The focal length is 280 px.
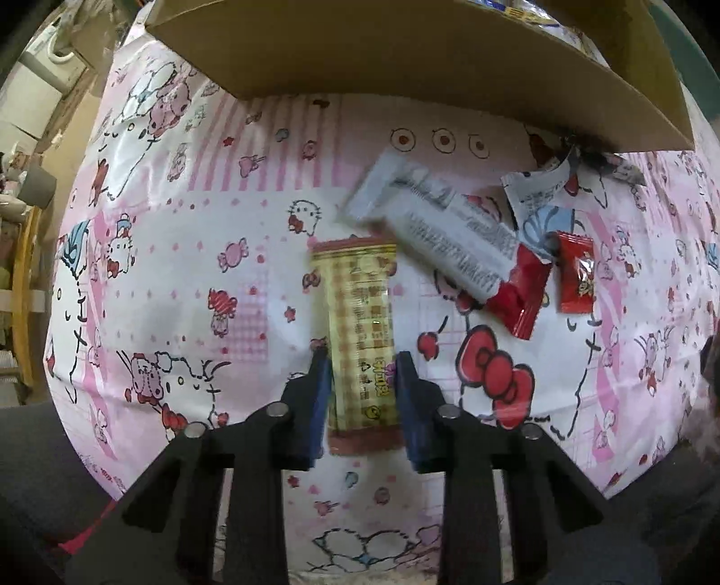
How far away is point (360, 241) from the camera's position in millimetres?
121

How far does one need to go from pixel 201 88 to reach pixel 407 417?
0.23 meters

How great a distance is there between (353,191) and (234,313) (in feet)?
0.27

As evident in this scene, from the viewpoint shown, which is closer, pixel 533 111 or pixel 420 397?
pixel 420 397

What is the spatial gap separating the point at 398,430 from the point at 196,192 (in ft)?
0.51

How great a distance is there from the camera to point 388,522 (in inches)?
4.11

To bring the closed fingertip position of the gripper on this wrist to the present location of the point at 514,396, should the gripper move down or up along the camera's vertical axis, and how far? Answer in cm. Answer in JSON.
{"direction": "down", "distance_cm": 1.9}

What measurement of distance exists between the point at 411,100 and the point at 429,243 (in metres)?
0.10

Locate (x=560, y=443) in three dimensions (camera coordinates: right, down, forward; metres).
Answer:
(0.114, 0.089, 0.110)

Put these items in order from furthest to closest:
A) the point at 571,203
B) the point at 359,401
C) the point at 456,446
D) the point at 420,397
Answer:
the point at 571,203, the point at 359,401, the point at 420,397, the point at 456,446

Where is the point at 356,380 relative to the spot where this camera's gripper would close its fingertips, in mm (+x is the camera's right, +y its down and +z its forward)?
(-2, 3, -21)

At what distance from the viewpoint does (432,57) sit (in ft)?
0.28

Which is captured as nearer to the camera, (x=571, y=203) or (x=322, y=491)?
(x=322, y=491)

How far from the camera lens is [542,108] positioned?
110mm

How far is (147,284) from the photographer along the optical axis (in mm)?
117

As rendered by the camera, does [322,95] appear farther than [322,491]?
Yes

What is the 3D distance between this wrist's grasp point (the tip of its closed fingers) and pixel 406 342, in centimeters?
2.4

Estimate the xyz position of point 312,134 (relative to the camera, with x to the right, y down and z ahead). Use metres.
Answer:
(-0.027, -0.084, 0.132)

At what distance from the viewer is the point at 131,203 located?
0.400 feet

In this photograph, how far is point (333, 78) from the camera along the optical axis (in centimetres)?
11.7

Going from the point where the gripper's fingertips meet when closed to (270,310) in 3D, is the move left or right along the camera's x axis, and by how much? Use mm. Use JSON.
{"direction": "left", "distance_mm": 41}

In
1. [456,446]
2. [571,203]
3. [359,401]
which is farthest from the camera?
[571,203]

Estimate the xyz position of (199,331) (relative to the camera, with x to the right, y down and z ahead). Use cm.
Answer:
(-7.9, 2.1, 11.6)

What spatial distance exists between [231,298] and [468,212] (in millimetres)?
118

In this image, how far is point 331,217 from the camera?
12.8cm

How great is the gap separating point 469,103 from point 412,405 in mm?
164

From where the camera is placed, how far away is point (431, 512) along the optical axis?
0.10m
